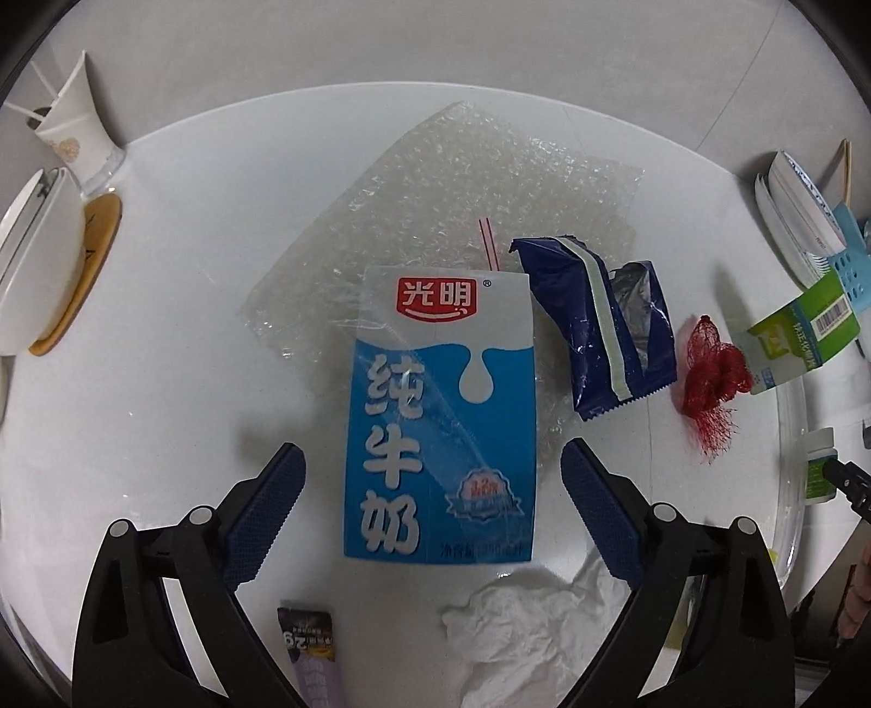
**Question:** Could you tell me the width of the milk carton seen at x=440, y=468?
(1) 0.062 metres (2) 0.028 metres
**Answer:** 1

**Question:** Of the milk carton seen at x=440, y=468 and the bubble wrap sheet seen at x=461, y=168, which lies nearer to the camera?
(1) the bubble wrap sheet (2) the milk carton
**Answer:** 2

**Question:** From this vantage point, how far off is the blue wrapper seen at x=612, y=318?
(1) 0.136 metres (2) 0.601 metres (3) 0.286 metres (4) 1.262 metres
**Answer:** 1

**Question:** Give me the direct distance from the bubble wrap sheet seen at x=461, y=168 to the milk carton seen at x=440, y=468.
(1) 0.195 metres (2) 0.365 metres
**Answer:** 1

